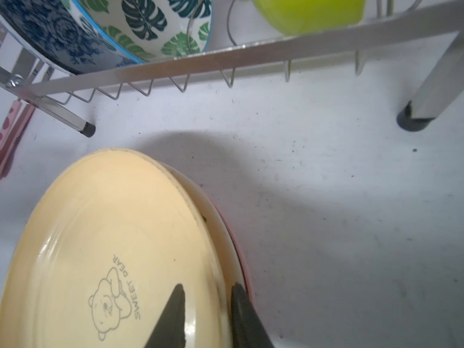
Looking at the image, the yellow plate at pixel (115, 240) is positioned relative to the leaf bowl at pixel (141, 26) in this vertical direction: down.
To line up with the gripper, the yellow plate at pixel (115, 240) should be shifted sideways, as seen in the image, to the right.
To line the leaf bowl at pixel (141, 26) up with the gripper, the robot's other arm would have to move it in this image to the right.
